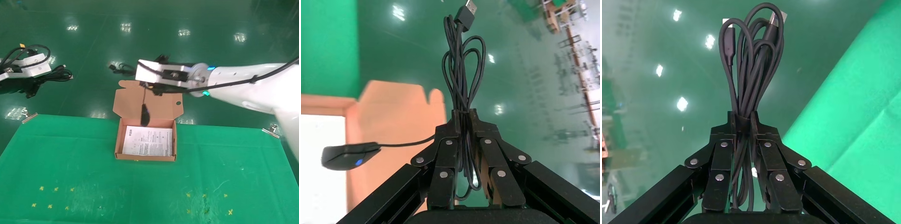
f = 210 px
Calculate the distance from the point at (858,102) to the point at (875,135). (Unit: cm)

6.0 cm

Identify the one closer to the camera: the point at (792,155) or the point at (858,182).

the point at (792,155)

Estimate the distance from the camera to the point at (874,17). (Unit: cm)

35.6 cm

